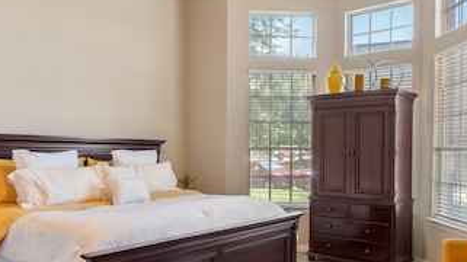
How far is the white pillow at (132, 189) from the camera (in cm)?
397.1
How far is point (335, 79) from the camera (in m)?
5.156
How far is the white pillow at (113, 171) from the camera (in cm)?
419.5
